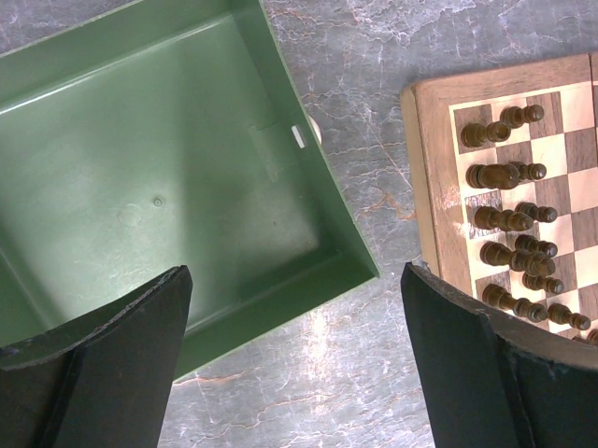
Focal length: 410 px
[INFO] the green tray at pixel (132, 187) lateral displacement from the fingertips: 0.10 meters left
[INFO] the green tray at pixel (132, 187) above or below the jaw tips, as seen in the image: above
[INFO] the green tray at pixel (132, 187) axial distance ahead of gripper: 0.10 meters
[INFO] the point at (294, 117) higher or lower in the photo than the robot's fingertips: higher
